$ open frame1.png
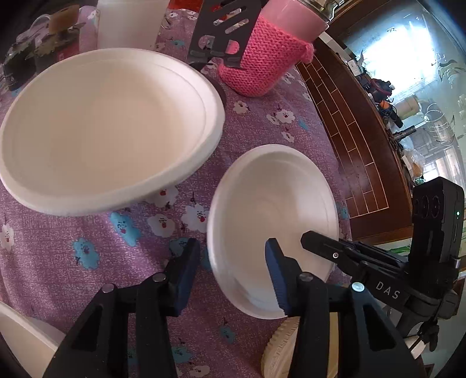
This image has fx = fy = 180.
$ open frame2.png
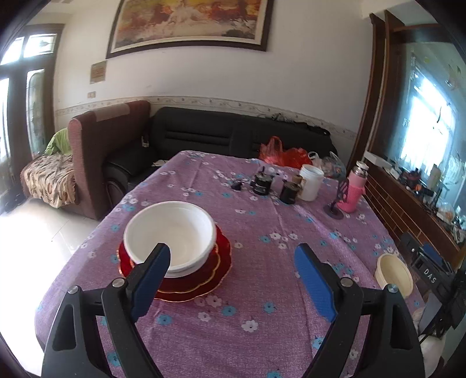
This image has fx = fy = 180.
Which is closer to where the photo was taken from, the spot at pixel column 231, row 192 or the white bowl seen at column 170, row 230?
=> the white bowl seen at column 170, row 230
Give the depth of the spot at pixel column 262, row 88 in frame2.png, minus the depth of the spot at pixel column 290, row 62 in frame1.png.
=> 54.4 inches
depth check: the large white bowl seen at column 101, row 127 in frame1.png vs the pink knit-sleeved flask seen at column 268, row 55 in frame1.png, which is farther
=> the pink knit-sleeved flask
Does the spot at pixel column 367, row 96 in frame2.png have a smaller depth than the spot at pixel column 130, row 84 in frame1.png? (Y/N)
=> N
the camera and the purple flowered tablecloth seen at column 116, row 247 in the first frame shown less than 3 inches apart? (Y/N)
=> N
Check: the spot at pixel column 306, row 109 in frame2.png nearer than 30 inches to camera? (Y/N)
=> N
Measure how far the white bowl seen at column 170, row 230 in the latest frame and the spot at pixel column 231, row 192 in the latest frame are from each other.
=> about 11.1 inches
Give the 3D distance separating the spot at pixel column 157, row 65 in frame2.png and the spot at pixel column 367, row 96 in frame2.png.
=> about 86.8 inches
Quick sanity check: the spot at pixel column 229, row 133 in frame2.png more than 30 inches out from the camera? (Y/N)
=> Y
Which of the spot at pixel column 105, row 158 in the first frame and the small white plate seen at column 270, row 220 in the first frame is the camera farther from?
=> the small white plate seen at column 270, row 220 in the first frame
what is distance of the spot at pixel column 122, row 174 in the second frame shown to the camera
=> about 46.4 inches
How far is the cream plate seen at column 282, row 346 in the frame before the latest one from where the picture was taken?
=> about 4.5 inches
